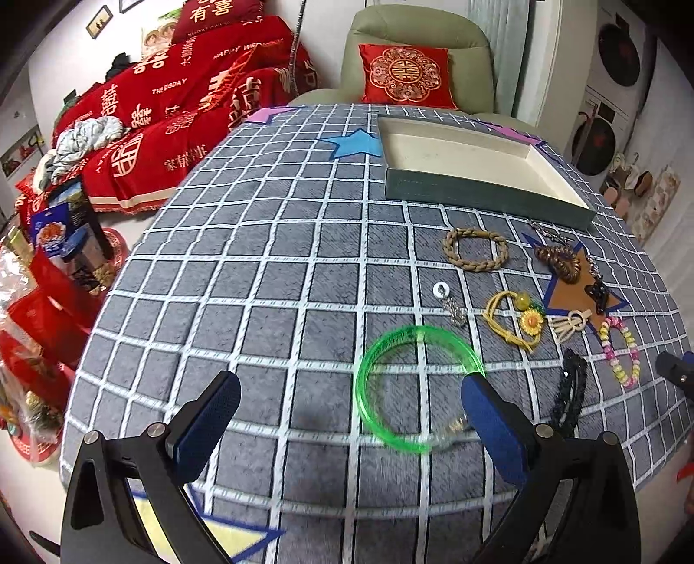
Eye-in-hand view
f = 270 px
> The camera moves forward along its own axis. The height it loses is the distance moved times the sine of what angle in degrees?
51°
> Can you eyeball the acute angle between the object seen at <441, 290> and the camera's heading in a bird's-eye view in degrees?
25°
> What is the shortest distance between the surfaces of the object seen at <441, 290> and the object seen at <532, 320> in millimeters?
13 mm
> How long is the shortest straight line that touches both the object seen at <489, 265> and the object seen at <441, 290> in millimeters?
27 mm
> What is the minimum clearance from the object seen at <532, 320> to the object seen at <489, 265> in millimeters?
24 mm
